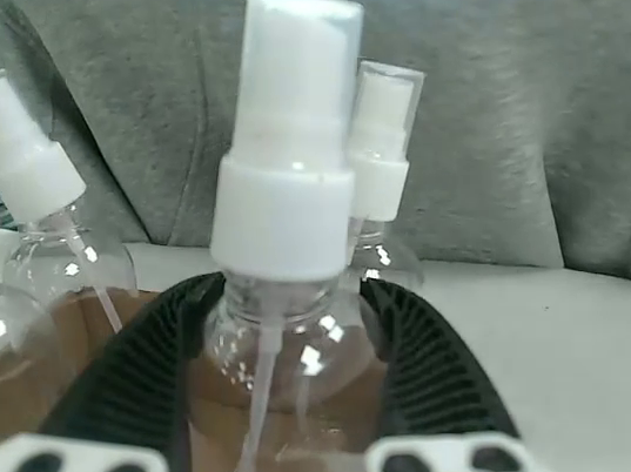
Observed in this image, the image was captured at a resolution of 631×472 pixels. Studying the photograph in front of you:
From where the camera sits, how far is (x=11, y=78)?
1.054 feet

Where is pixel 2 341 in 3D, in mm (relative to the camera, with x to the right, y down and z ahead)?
(-79, 27, 132)

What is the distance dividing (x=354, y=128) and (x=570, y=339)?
0.20 m

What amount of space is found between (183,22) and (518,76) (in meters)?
0.15

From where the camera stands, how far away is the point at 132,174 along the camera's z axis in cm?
33.1

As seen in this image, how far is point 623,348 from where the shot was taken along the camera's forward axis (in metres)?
0.28

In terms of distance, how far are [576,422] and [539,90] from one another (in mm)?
140

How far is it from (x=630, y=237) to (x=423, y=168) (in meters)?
0.11

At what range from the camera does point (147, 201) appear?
343mm

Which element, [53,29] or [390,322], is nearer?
[390,322]

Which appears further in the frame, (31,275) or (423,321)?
(31,275)

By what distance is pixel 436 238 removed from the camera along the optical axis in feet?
0.95

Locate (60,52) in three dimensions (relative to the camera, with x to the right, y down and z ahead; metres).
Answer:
(-0.142, -0.102, 0.290)

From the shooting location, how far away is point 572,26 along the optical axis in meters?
0.19

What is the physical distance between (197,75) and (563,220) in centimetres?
19.9

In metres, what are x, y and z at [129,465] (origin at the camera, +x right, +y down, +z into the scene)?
(-0.026, 0.032, 0.074)

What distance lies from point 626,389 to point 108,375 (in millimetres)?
244

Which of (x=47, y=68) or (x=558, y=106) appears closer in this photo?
(x=558, y=106)

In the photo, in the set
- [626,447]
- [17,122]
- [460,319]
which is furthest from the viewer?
[460,319]

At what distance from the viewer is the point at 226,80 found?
251mm

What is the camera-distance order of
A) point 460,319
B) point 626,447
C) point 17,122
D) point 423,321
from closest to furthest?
1. point 423,321
2. point 17,122
3. point 626,447
4. point 460,319

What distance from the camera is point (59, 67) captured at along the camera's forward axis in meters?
0.30

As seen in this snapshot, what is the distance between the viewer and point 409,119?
151mm
